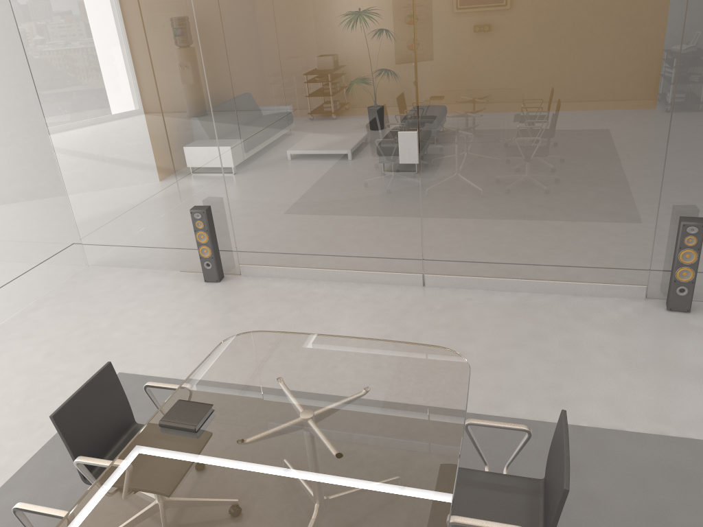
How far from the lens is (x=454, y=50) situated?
4.27 m

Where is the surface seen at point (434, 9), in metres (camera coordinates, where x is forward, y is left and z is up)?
(4.20, -0.57, 1.75)

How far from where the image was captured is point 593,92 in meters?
4.14

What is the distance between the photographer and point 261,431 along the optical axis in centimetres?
256

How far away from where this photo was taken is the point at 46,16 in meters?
5.05

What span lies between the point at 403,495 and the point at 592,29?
10.7 feet

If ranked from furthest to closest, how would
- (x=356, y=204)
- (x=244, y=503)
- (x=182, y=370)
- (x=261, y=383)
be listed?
(x=356, y=204) > (x=182, y=370) > (x=261, y=383) > (x=244, y=503)

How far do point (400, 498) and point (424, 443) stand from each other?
0.30 m

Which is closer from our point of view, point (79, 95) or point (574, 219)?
point (574, 219)

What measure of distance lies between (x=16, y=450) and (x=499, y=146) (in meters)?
3.78

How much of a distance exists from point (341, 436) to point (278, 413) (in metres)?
0.33

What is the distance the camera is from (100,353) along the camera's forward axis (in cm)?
462

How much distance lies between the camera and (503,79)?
4265 mm

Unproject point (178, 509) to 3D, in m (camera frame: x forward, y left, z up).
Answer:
(2.22, 0.63, -0.90)

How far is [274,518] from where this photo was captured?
2140 mm

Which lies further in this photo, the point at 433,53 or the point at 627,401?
the point at 433,53

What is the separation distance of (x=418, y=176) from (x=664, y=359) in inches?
84.8

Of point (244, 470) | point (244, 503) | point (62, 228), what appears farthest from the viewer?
point (62, 228)

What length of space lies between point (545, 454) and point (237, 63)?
11.7 ft

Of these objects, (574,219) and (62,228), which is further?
(62,228)

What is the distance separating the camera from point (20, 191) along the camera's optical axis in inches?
209

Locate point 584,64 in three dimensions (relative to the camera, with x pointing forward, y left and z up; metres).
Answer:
(4.08, -1.56, 1.33)

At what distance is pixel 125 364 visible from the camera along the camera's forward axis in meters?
4.44
